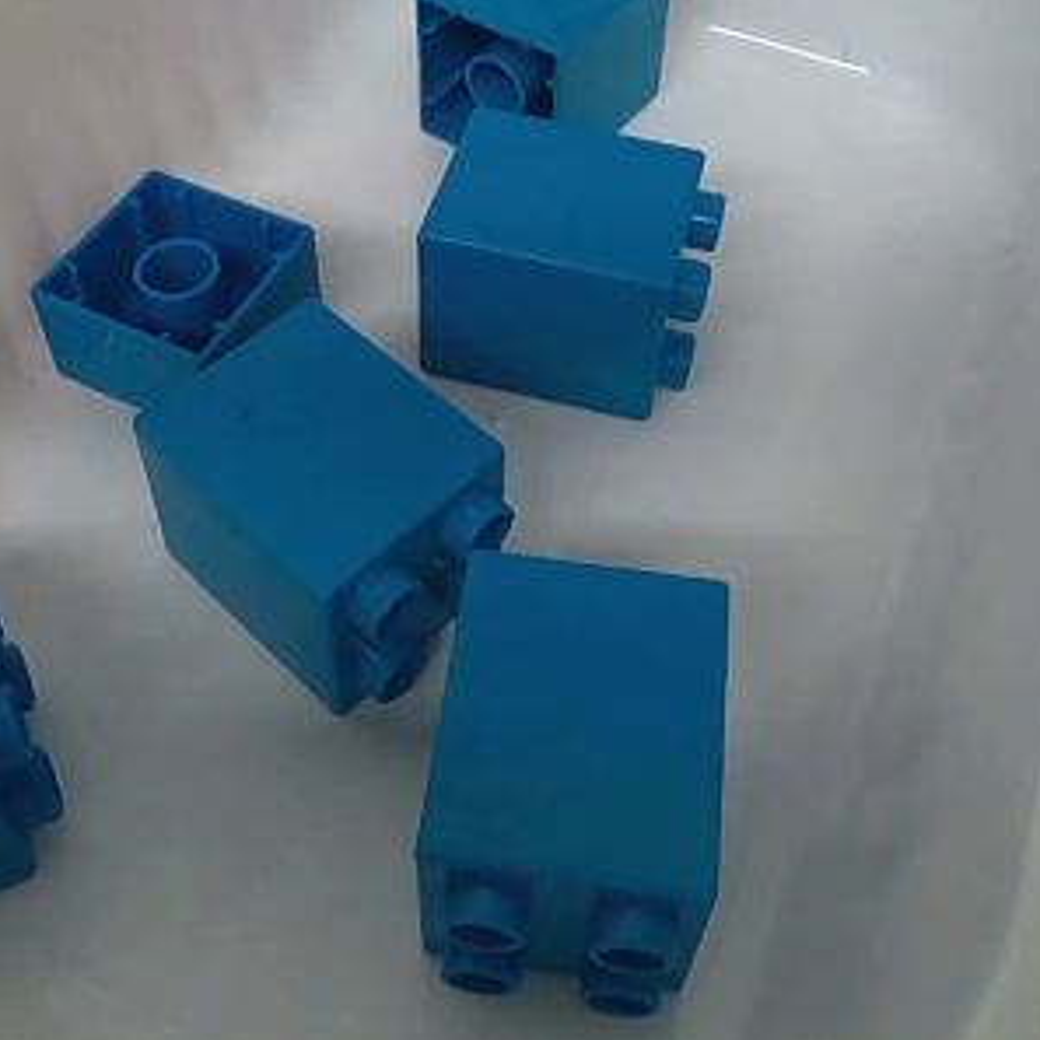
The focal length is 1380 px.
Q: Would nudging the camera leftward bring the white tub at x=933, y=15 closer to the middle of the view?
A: No.
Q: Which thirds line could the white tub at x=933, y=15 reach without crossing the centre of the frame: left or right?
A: Right.
